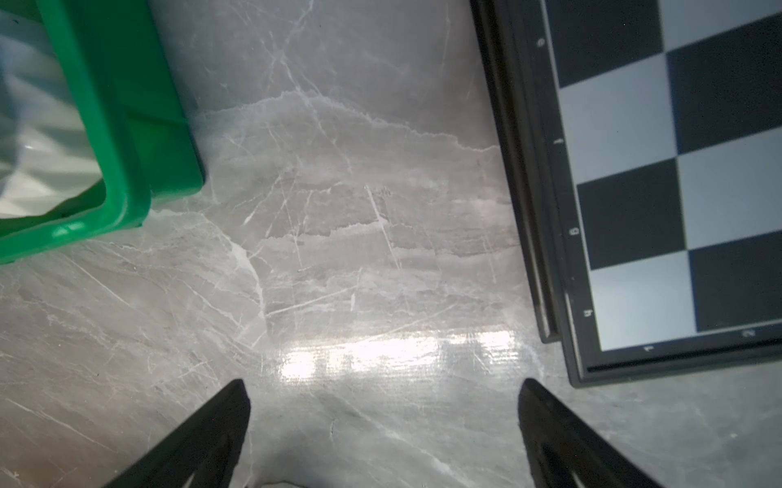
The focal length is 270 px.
For the fingers to point straight at the box @ (127, 127), how much horizontal and vertical travel is needed? In centimeters, please. -> Left: 11.7 cm and up: 7.5 cm
What's the camera depth reading for the box @ (127, 127)? In centimeters, please. -> 12.4 cm
